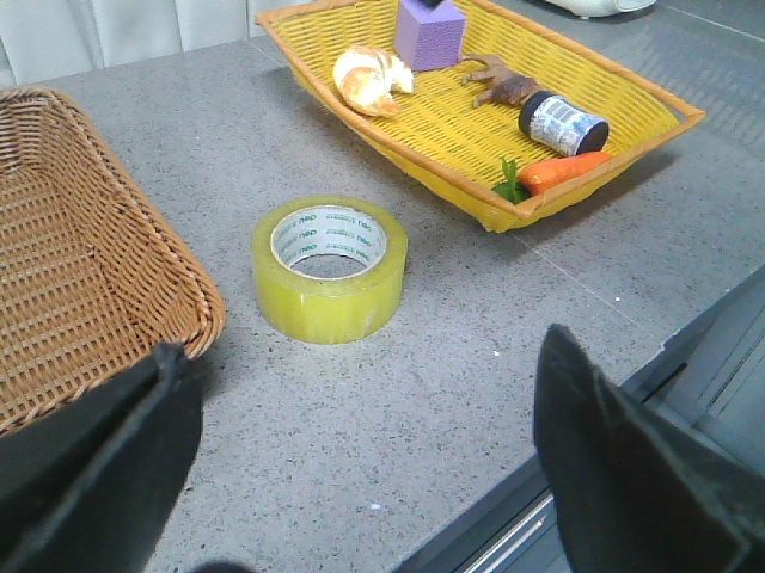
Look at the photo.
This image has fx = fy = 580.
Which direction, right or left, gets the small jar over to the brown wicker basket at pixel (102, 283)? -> left
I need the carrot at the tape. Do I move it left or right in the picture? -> left
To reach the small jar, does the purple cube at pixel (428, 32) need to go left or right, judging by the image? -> right
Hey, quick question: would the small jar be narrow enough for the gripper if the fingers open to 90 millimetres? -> Yes
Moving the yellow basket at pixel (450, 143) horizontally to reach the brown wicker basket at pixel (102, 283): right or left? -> left
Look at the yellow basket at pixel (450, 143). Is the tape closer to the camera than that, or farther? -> closer
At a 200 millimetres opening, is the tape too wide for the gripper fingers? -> No
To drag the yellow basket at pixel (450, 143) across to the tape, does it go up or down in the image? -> down
